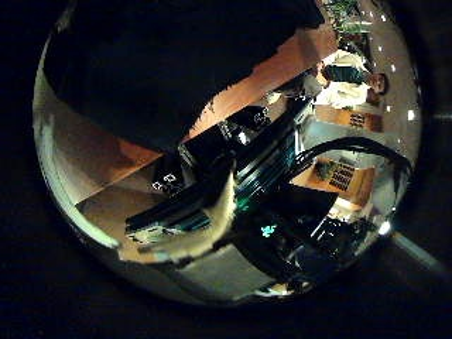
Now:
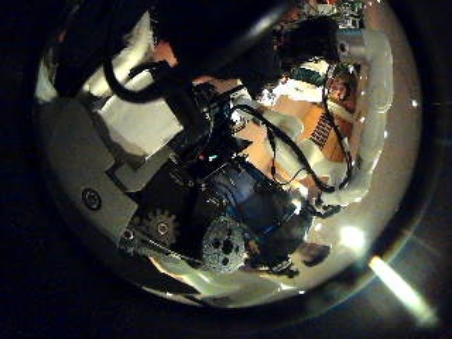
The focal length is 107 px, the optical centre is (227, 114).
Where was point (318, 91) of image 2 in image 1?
[360, 88]
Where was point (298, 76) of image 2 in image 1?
[338, 78]
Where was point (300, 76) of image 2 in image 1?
[339, 78]
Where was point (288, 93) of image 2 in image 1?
[332, 99]
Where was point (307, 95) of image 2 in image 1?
[349, 97]
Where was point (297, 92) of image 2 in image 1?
[340, 95]
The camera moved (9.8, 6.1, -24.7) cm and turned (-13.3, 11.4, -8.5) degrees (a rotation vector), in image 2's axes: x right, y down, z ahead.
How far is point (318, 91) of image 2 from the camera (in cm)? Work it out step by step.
In image 1: (360, 88)
Lens distortion: too large to triangulate
Depth by eye ≈ 85.3 cm
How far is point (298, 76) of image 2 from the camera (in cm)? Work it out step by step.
In image 1: (338, 78)
Lens distortion: too large to triangulate
Depth by eye ≈ 93.8 cm
